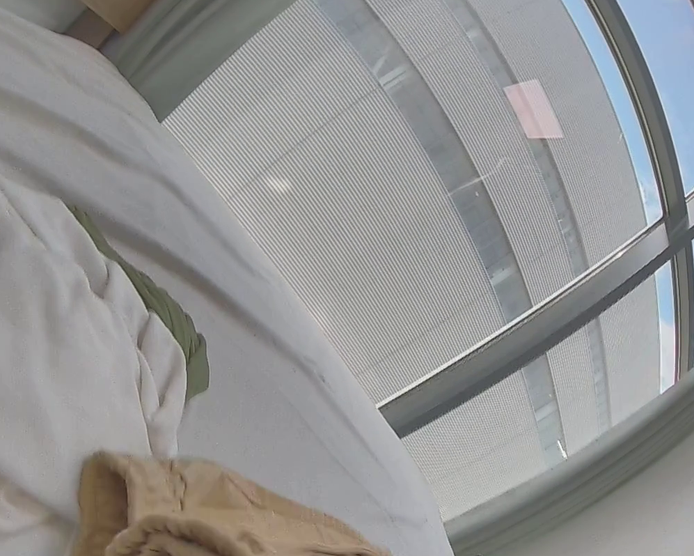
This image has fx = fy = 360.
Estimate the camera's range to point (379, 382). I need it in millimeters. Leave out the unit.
1422

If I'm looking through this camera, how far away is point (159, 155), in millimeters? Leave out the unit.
625

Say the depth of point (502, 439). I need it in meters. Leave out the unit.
1.494

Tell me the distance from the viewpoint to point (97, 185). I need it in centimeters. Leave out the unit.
30.7

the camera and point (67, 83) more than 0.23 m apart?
Yes.

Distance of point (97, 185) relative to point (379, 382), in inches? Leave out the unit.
50.5

